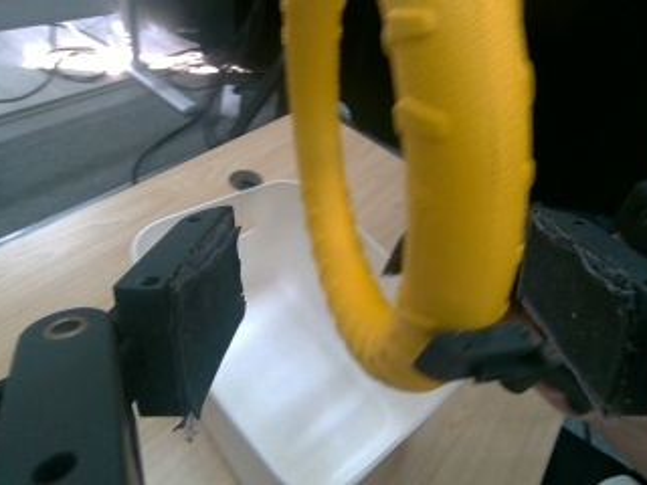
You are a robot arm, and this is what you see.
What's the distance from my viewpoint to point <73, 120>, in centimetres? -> The depth is 171.2 centimetres.
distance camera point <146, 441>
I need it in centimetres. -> It's roughly 39.9 centimetres from the lens.
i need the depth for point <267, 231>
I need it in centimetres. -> It's about 50.8 centimetres away.
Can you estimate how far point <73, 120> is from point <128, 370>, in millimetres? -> They're about 1931 millimetres apart.
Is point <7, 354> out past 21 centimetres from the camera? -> yes
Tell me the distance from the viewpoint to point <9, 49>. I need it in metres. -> About 1.926 metres.
